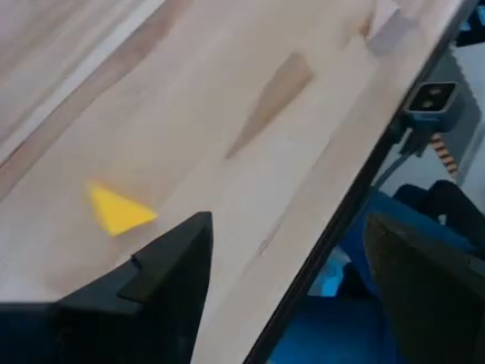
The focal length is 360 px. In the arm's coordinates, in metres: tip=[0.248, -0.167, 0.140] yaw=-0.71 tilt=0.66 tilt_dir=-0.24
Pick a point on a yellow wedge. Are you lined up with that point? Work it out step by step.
Yellow wedge: at (119, 208)
Going straight down, the gripper lands at: (142, 184)
Offset right in the image: about -0.022 m
Offset up in the image: about -0.010 m
Image right, in the arm's axes = (cos(yaw), sin(yaw)) = (cos(-0.71), sin(-0.71)) = (0.758, -0.652)
Image up, in the arm's axes = (-sin(yaw), cos(yaw)) = (0.652, 0.758)
Move = offset right * image right + offset up * image up = -0.022 * (0.758, -0.652) + (-0.010) * (0.652, 0.758) = (-0.023, 0.007) m
Goal = tip + move = (0.248, -0.167) + (-0.023, 0.007) = (0.225, -0.160) m
Distance to move = sqrt((-0.023)^2 + 0.007^2) = 0.024 m
Lined up (within 0.02 m)? 0.024 >= 0.02, so no
